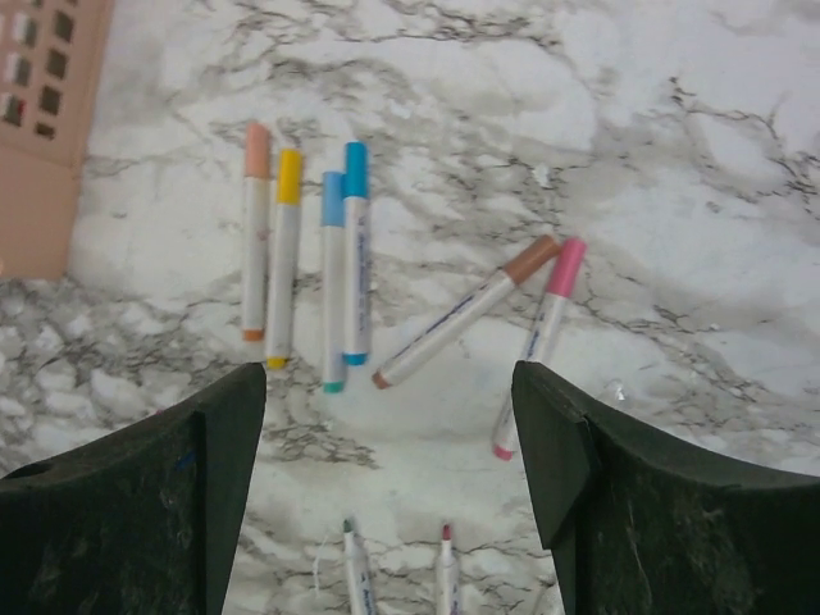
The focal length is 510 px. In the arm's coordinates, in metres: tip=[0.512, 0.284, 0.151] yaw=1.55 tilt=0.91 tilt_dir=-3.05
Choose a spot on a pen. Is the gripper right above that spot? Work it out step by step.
Pen: at (500, 285)
Going straight down, the gripper lands at: (428, 348)
Offset right in the picture ≈ 0.038 m
Offset up in the picture ≈ 0.033 m
Picture right, in the arm's axes = (cos(yaw), sin(yaw)) = (cos(1.55), sin(1.55)) = (0.021, 1.000)
Picture up, in the arm's axes = (-sin(yaw), cos(yaw)) = (-1.000, 0.021)
Move = offset right * picture right + offset up * picture up = 0.038 * (0.021, 1.000) + 0.033 * (-1.000, 0.021) = (-0.032, 0.039) m
Target = tip + move = (0.512, 0.284) + (-0.032, 0.039) = (0.480, 0.323) m
Distance to move = sqrt((-0.032)^2 + 0.039^2) = 0.050 m
Lined up (within 0.02 m)? 0.050 >= 0.02, so no
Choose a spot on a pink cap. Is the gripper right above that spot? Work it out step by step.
Pink cap: at (561, 278)
Going straight down, the gripper lands at: (428, 348)
Offset right in the picture ≈ 0.070 m
Offset up in the picture ≈ 0.036 m
Picture right, in the arm's axes = (cos(yaw), sin(yaw)) = (cos(1.55), sin(1.55)) = (0.021, 1.000)
Picture up, in the arm's axes = (-sin(yaw), cos(yaw)) = (-1.000, 0.021)
Move = offset right * picture right + offset up * picture up = 0.070 * (0.021, 1.000) + 0.036 * (-1.000, 0.021) = (-0.035, 0.071) m
Target = tip + move = (0.512, 0.284) + (-0.035, 0.071) = (0.477, 0.355) m
Distance to move = sqrt((-0.035)^2 + 0.071^2) = 0.079 m
Lined up (within 0.02 m)? 0.079 >= 0.02, so no
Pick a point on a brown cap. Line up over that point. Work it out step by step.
Brown cap: at (545, 249)
Going straight down, the gripper lands at: (428, 348)
Offset right in the picture ≈ 0.062 m
Offset up in the picture ≈ 0.051 m
Picture right, in the arm's axes = (cos(yaw), sin(yaw)) = (cos(1.55), sin(1.55)) = (0.021, 1.000)
Picture up, in the arm's axes = (-sin(yaw), cos(yaw)) = (-1.000, 0.021)
Move = offset right * picture right + offset up * picture up = 0.062 * (0.021, 1.000) + 0.051 * (-1.000, 0.021) = (-0.050, 0.063) m
Target = tip + move = (0.512, 0.284) + (-0.050, 0.063) = (0.462, 0.347) m
Distance to move = sqrt((-0.050)^2 + 0.063^2) = 0.080 m
Lined up before the move (within 0.02 m)? 0.080 >= 0.02, so no
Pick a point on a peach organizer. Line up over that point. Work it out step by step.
Peach organizer: at (53, 39)
Going straight down, the gripper lands at: (428, 348)
Offset right in the picture ≈ -0.200 m
Offset up in the picture ≈ 0.168 m
Picture right, in the arm's axes = (cos(yaw), sin(yaw)) = (cos(1.55), sin(1.55)) = (0.021, 1.000)
Picture up, in the arm's axes = (-sin(yaw), cos(yaw)) = (-1.000, 0.021)
Move = offset right * picture right + offset up * picture up = -0.200 * (0.021, 1.000) + 0.168 * (-1.000, 0.021) = (-0.172, -0.196) m
Target = tip + move = (0.512, 0.284) + (-0.172, -0.196) = (0.340, 0.088) m
Distance to move = sqrt((-0.172)^2 + (-0.196)^2) = 0.261 m
Lined up before the move (within 0.02 m)? 0.261 >= 0.02, so no
